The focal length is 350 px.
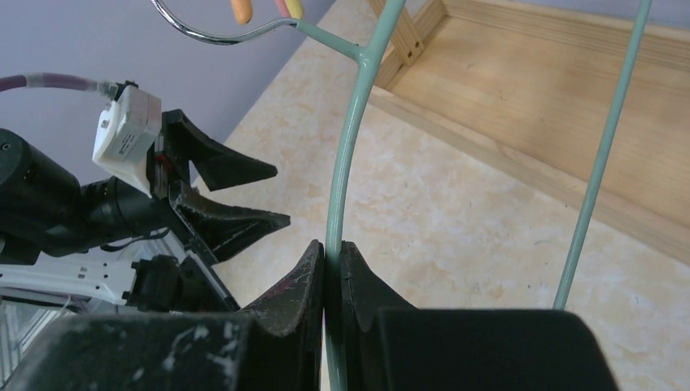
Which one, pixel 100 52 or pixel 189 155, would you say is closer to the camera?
pixel 189 155

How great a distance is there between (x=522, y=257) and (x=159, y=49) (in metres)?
0.762

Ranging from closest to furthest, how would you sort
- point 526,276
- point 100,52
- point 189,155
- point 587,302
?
point 189,155 → point 587,302 → point 526,276 → point 100,52

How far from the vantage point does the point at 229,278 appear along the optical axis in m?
0.661

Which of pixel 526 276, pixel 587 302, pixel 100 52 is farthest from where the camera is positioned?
pixel 100 52

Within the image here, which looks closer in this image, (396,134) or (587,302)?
(587,302)

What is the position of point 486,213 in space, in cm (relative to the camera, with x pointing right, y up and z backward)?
(19.7, -2.2, -48.7)

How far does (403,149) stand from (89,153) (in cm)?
63.3

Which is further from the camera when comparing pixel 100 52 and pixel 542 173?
pixel 100 52

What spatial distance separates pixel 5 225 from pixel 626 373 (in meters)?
0.573

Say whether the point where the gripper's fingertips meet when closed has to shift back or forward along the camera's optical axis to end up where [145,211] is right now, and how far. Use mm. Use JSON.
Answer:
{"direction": "forward", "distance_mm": 143}

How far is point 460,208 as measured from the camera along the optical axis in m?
0.508

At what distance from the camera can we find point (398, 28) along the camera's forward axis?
58.7cm

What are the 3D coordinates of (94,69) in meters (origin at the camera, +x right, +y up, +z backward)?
(-0.472, 0.242, -0.655)

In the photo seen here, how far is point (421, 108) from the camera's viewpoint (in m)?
0.547

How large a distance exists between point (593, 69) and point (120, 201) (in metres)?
0.604

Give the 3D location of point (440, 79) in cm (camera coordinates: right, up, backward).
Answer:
(16.6, 20.6, -61.1)

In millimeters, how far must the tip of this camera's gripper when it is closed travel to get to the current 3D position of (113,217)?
237

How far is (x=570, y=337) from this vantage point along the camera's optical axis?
0.033 metres

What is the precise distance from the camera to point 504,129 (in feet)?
1.703

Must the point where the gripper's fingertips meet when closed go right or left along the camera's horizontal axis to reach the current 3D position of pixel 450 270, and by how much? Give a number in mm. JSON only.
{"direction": "right", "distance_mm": 147}

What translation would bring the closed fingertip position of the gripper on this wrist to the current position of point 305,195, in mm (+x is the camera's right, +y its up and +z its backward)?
(-70, 24, -507)

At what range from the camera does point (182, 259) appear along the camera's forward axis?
2.431ft

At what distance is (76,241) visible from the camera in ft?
0.966

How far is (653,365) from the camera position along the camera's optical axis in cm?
34.9

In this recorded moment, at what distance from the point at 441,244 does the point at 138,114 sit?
15.73 inches
